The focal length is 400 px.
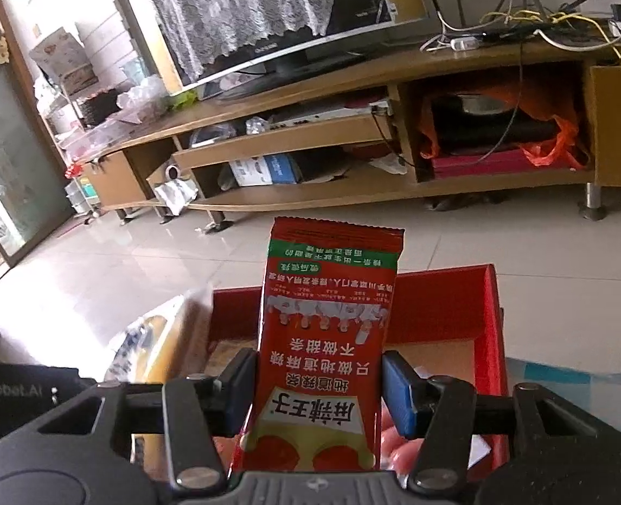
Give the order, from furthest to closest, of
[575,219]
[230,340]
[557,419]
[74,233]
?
[74,233] → [575,219] → [230,340] → [557,419]

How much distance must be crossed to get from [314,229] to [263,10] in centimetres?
107.0

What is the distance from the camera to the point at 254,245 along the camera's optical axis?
1188 mm

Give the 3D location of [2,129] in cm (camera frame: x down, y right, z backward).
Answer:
(-87.5, -214.3, -212.5)

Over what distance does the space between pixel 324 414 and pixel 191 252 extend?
49.28 inches

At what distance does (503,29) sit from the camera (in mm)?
683

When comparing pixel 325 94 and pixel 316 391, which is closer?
pixel 316 391

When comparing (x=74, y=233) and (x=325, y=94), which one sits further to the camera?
(x=74, y=233)

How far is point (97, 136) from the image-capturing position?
4.661 ft

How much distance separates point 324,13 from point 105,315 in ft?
3.639

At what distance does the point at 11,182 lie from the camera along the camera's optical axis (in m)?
2.243

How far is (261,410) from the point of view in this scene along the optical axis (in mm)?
126

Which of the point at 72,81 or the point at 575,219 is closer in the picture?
the point at 575,219

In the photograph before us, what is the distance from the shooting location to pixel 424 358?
1.053 feet

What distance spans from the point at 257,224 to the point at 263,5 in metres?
0.675

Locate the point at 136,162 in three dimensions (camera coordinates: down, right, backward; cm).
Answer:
(-36.4, -69.9, -149.8)

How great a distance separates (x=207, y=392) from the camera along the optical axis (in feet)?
0.324

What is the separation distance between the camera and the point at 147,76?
5.000ft

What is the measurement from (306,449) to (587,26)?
0.926 meters

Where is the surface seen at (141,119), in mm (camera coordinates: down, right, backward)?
(-511, -646, -1402)

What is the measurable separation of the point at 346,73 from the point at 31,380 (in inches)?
36.14

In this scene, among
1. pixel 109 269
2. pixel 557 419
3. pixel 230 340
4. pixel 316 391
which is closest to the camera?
pixel 557 419

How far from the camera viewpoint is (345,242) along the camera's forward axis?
14.1cm
